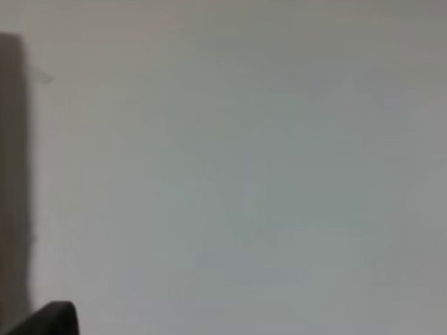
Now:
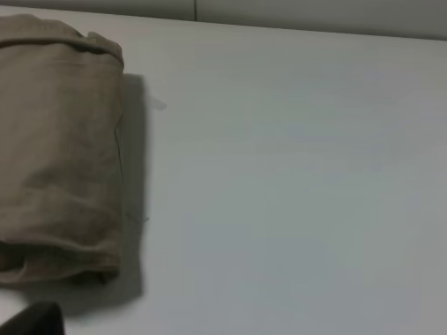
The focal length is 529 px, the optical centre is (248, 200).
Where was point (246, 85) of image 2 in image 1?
[150, 44]
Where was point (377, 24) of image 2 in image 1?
out of view
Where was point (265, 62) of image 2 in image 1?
[173, 10]
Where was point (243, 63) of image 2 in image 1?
[146, 12]
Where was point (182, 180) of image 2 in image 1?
[75, 183]
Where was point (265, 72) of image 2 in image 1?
[173, 25]
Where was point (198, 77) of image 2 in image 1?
[91, 34]
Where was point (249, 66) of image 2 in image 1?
[154, 17]
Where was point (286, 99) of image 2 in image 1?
[199, 63]
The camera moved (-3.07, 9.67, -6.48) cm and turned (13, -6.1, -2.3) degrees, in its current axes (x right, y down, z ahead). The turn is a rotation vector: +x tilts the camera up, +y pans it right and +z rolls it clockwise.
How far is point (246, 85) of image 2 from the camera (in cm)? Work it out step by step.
In image 1: (150, 44)
Lens distortion: small
Corrected for the turn = (150, 44) rotated by (-13, 6.1, 2.3) degrees = (214, 167)
Shift in y = 167 − 85 = 82 px
Pixels from centre = 167 − 200 = -33 px
Depth = (focal length × move down − pixels from centre × move ahead) ÷ shift = (529 × 9.67 − (-33) × (-6.48)) ÷ 82 = (5115.43 − 213.84) ÷ 82 = 4901.59 ÷ 82 = 59.8 cm
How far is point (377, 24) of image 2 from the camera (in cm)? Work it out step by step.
In image 1: out of view, so can't triangulate
Estimated depth ≈ 67.4 cm
